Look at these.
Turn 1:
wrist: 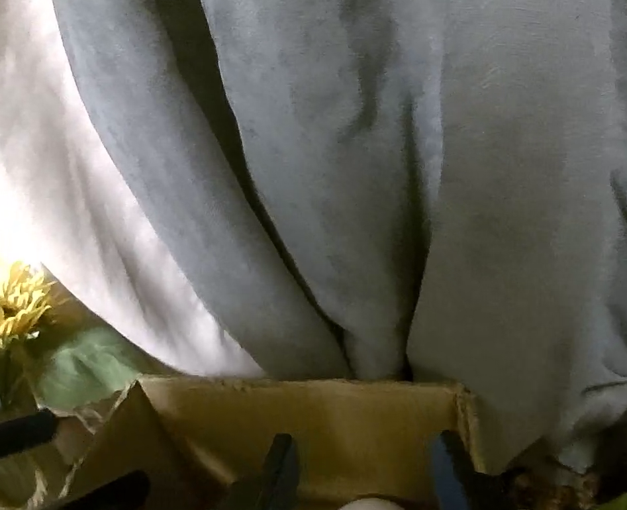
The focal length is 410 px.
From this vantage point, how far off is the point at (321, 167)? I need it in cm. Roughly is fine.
20 cm or so.

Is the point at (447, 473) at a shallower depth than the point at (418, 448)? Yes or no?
yes

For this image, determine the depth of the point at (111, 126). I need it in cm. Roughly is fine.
Somewhere near 20 cm.

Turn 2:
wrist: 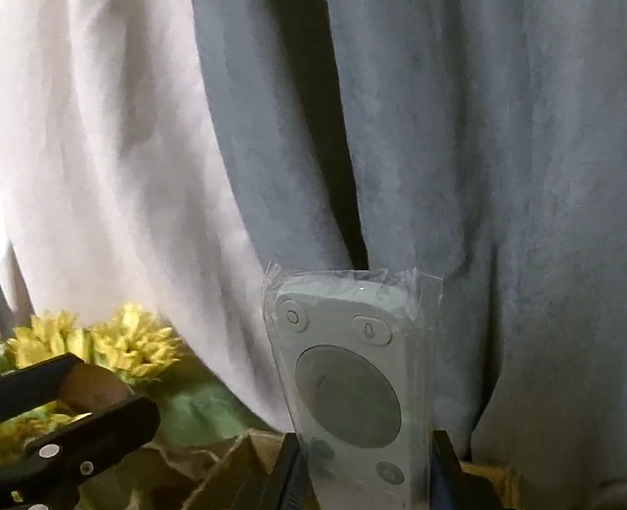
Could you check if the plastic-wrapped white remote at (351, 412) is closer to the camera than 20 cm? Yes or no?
yes

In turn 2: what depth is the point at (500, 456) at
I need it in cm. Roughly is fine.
Looks like 25 cm.

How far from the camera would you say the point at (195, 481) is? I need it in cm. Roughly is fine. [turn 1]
30 cm.

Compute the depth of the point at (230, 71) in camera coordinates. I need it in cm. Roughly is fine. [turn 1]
The depth is 18 cm.

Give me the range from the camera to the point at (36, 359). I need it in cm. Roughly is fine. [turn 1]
Looks like 27 cm.

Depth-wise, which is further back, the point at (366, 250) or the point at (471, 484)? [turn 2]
The point at (366, 250) sits farther back.

